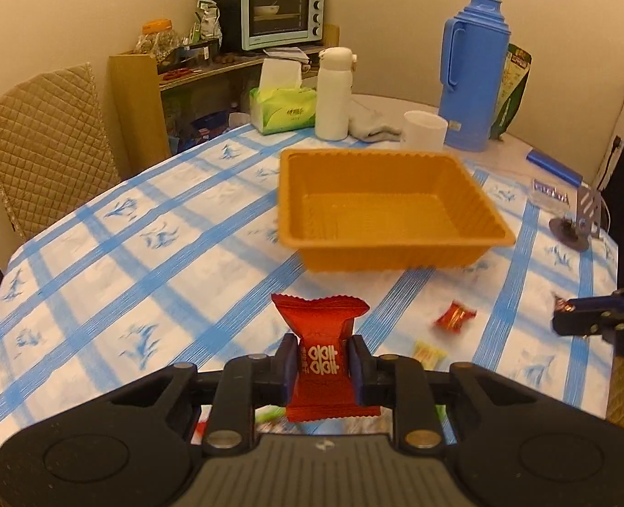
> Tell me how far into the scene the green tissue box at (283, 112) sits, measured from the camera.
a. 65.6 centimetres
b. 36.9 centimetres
a
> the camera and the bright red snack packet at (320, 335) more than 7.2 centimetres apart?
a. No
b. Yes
b
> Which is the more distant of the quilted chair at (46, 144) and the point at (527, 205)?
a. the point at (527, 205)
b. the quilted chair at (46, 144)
b
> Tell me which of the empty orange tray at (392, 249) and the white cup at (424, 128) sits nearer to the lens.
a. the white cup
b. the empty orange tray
b
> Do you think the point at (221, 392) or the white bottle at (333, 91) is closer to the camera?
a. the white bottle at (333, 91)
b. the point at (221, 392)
b
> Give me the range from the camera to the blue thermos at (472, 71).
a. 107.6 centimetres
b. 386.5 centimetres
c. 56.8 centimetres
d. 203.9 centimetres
c
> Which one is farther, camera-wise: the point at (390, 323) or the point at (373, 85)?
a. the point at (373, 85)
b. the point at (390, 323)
a
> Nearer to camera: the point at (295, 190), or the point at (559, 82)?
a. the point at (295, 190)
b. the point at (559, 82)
a
